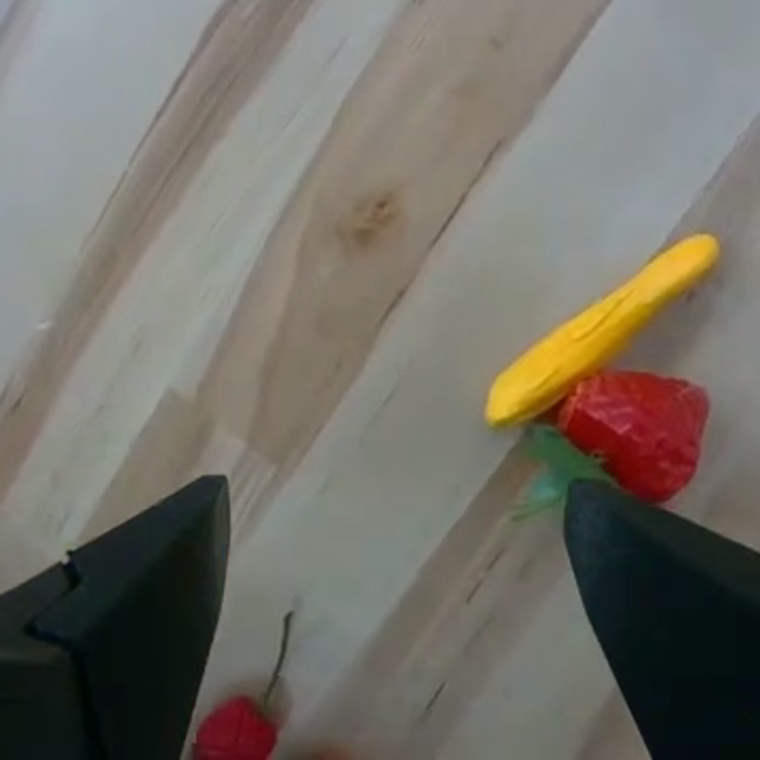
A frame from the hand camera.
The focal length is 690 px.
From the camera's view, to which side is the gripper displaced from the yellow banana, left or right? Format: JSON
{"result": "left"}
Would the yellow banana survive a crop that discards the right half of the image? Format: JSON
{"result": "no"}
Should a rope on the strawberry at pixel (632, 429) be pulled leftwards to centre it in the frame? Format: JSON
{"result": "yes"}
